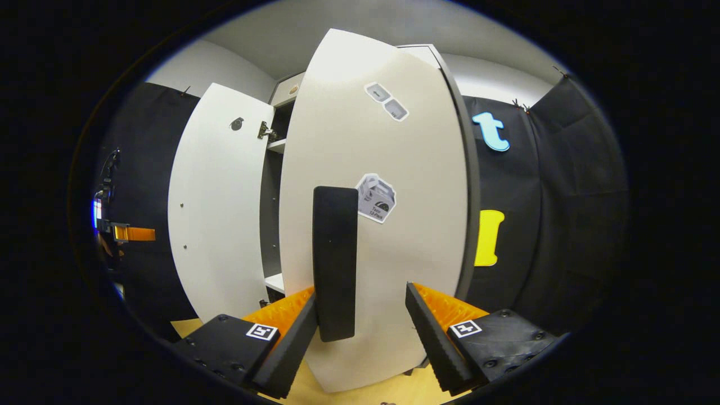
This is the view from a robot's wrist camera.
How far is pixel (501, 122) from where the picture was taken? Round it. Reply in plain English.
From the viewpoint of this photo, pixel (501, 122) is 64 cm away.
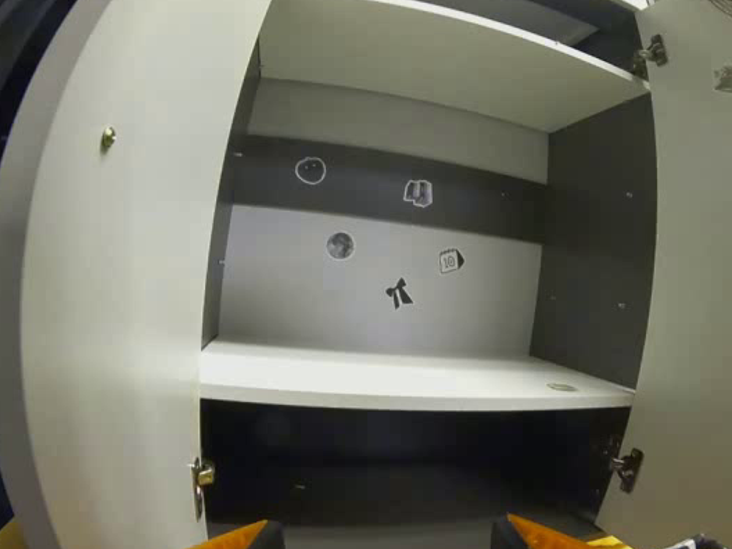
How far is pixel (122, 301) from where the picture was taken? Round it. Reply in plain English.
From the viewpoint of this photo, pixel (122, 301) is 17 cm away.
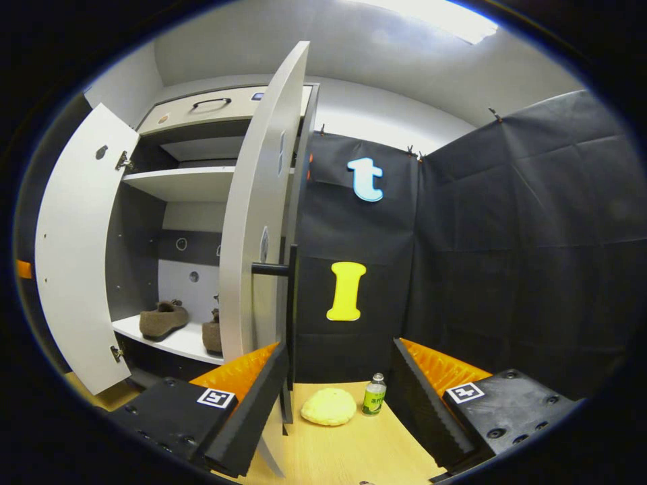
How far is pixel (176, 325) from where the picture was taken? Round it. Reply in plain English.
From the viewpoint of this photo, pixel (176, 325) is 46 cm away.
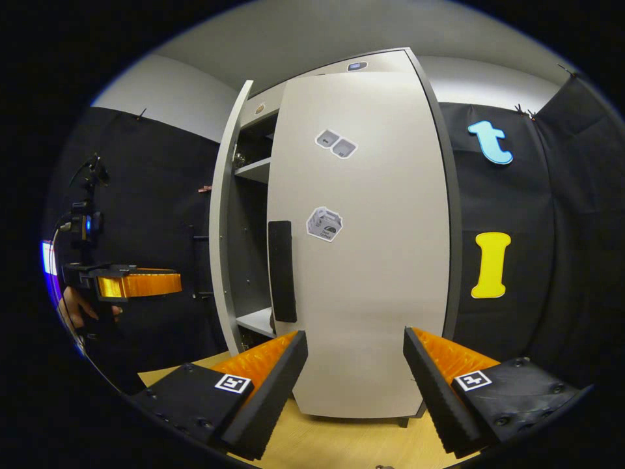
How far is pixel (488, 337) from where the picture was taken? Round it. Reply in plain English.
From the viewpoint of this photo, pixel (488, 337) is 56 cm away.
